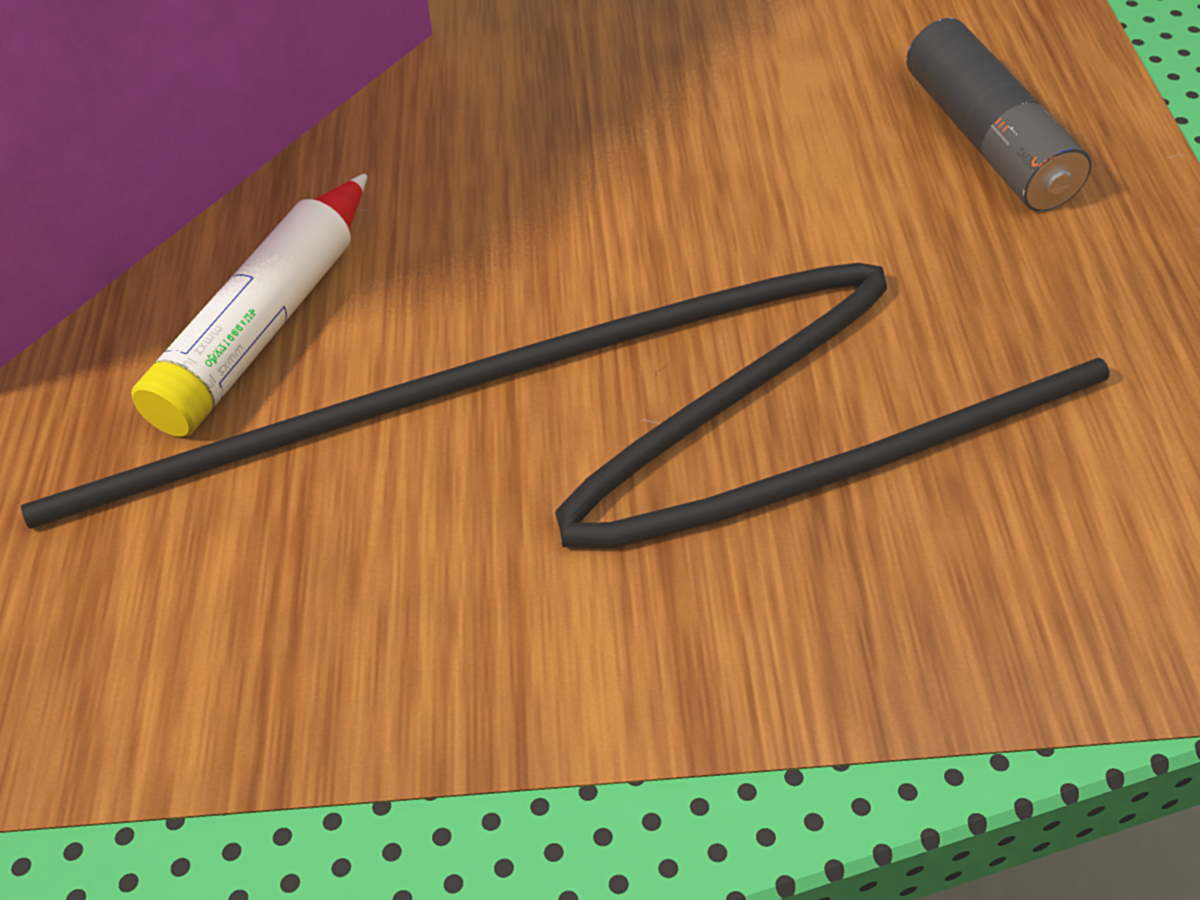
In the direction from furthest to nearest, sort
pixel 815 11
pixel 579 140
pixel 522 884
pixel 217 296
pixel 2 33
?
pixel 815 11, pixel 579 140, pixel 217 296, pixel 2 33, pixel 522 884

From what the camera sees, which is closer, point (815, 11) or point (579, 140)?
point (579, 140)

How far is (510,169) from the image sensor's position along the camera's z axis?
405 millimetres

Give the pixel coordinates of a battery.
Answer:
(998, 115)

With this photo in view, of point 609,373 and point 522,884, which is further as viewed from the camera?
point 609,373

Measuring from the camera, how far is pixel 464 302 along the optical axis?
369 millimetres

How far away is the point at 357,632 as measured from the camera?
0.988 feet

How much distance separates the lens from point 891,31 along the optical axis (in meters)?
0.444

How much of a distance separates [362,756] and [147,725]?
4.8cm

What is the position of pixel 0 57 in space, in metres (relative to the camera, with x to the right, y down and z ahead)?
(-0.142, -0.093, 0.321)

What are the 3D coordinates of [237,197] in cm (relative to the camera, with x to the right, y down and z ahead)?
(-10.8, -7.5, 40.2)

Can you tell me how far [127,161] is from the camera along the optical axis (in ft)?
1.203

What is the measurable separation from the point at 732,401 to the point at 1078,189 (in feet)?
0.415

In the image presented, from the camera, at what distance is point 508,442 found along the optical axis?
335mm

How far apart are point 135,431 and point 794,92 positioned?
22.4 centimetres

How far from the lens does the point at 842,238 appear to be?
1.244 feet

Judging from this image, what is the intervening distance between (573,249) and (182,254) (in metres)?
0.112

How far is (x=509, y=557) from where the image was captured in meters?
0.313
